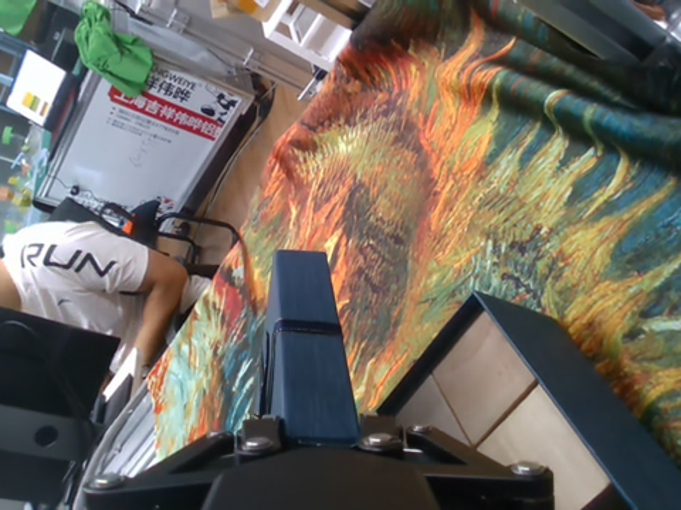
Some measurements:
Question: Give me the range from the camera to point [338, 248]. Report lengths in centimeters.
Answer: 64 cm.

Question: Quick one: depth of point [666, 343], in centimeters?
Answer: 35 cm.

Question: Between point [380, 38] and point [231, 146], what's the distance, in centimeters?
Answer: 279 cm.

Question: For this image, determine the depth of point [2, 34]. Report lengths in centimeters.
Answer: 379 cm.

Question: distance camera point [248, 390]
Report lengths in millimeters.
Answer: 715 mm.

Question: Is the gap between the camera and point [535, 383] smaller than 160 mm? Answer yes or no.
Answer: No.

